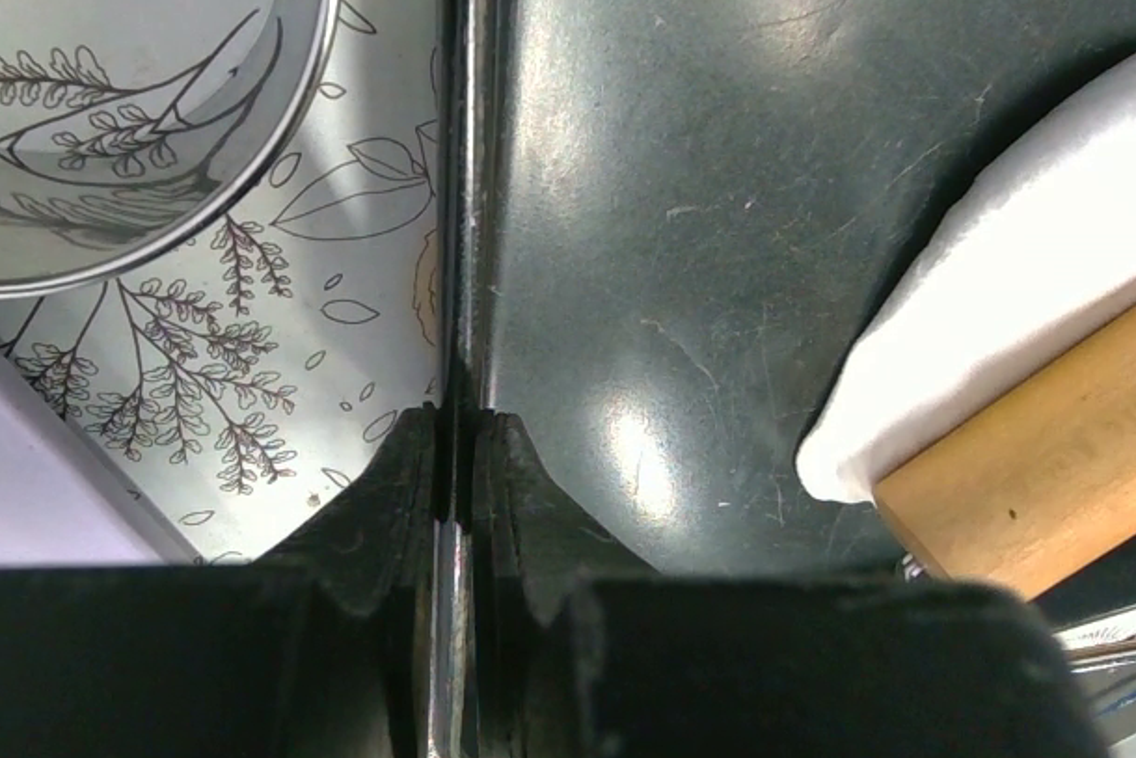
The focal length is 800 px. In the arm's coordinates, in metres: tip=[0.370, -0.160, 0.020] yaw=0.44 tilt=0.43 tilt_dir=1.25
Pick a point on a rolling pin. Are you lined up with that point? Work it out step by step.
Rolling pin: pixel (1127, 427)
Where the gripper would land: (450, 398)
Error right in the image ≈ 0.152 m
Error up in the image ≈ -0.020 m
Image right, in the arm's axes = (cos(yaw), sin(yaw)) = (cos(0.44), sin(0.44)) = (0.905, 0.426)
Image up, in the arm's axes = (-sin(yaw), cos(yaw)) = (-0.426, 0.905)
Move = error right * image right + error up * image up = 0.152 * (0.905, 0.426) + (-0.020) * (-0.426, 0.905) = (0.146, 0.047) m
Goal = tip + move = (0.370, -0.160) + (0.146, 0.047) = (0.516, -0.113) m
Length of the move = sqrt(0.146^2 + 0.047^2) = 0.153 m
Lined up (within 0.02 m)? 0.153 >= 0.02, so no
